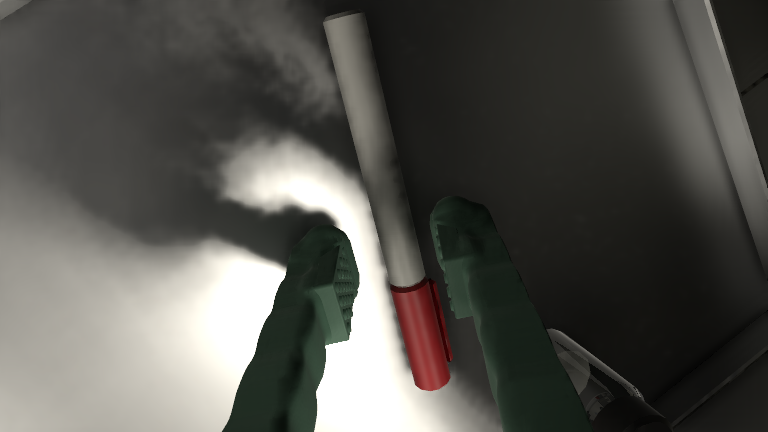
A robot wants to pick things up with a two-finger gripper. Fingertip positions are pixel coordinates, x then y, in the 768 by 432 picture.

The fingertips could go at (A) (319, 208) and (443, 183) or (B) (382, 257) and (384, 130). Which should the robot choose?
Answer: A

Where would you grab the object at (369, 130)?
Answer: [[339, 230], [435, 200]]

